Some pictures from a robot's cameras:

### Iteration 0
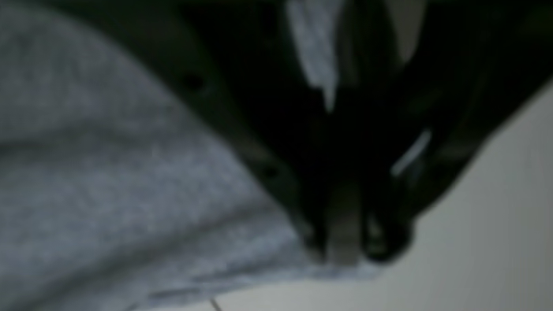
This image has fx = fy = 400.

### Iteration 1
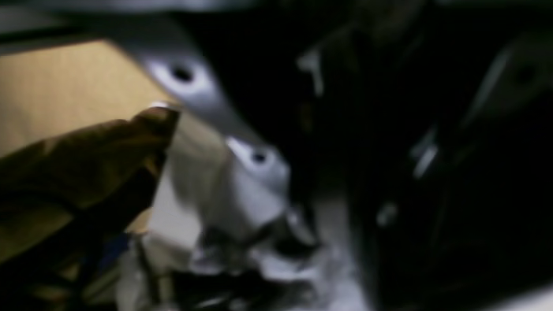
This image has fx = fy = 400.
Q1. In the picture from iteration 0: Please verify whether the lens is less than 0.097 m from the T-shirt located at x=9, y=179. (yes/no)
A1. no

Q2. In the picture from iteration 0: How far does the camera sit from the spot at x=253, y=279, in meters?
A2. 0.208 m

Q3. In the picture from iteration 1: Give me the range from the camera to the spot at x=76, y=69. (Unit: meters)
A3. 1.775 m

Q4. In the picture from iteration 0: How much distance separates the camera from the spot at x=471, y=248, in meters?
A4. 0.185 m

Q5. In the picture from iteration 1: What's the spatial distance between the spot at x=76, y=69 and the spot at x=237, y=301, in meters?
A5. 1.614 m

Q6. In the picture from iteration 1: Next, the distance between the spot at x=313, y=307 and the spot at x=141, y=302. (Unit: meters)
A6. 0.141 m

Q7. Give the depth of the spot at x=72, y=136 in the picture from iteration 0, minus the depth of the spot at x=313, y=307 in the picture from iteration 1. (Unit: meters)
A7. -0.171 m

